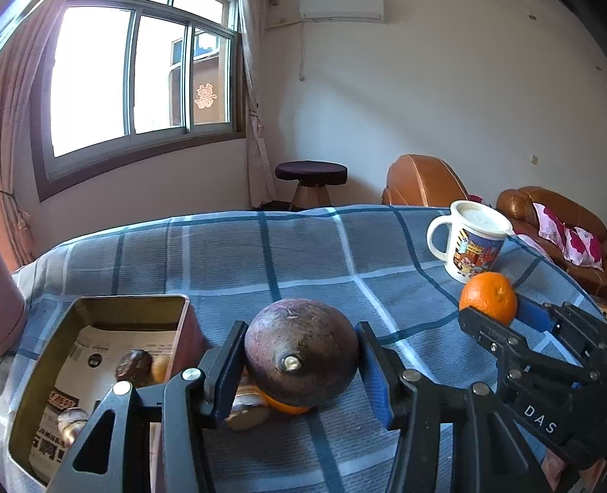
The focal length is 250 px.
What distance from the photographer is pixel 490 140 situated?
1.817 m

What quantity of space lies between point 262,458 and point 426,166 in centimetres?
140.7

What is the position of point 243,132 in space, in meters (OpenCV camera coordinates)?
(-0.553, -1.076, 2.097)

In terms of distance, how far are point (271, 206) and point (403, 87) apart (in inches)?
71.61

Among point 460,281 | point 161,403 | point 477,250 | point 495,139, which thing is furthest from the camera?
point 495,139

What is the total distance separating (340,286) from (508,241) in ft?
1.026

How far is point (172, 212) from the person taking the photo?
55.78 inches

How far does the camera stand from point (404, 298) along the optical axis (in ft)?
0.888

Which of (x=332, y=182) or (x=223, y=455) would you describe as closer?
(x=223, y=455)

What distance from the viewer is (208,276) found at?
28.1 centimetres

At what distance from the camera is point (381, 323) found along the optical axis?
0.764 feet

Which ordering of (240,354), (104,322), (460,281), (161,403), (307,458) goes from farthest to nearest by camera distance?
(460,281) → (104,322) → (307,458) → (240,354) → (161,403)

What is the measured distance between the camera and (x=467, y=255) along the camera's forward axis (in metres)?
0.278

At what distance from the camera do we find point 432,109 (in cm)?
188.0

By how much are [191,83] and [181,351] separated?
6.133 ft

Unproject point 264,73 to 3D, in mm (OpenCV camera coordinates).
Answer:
(-385, -1794, 2070)

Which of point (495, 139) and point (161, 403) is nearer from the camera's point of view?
point (161, 403)

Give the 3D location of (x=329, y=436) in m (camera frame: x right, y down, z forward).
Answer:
(0.019, 0.129, 0.131)

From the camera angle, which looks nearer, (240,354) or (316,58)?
(240,354)

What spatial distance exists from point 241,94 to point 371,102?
1.210m

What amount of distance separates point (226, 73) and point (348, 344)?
2.417 m

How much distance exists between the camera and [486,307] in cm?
12.3

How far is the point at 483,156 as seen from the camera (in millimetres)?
1919
